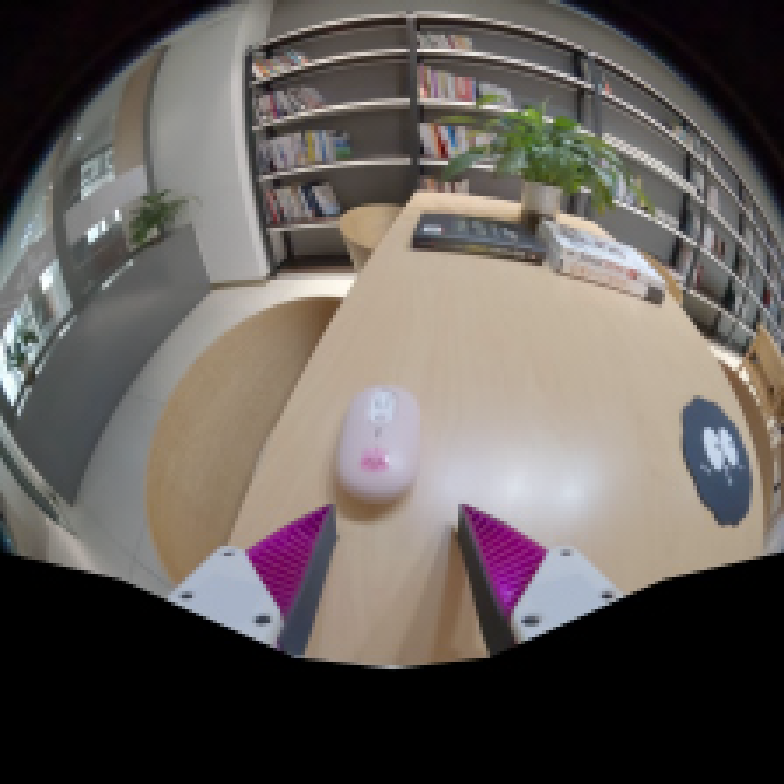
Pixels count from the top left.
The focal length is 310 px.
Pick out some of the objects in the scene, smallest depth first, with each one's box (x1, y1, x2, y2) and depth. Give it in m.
1. pink computer mouse: [336, 385, 420, 504], 0.207 m
2. wooden chair: [147, 298, 340, 584], 0.359 m
3. white book: [536, 220, 665, 304], 0.430 m
4. black book: [413, 214, 546, 262], 0.502 m
5. wooden chair: [340, 203, 402, 273], 0.822 m
6. white book: [312, 182, 340, 217], 1.767 m

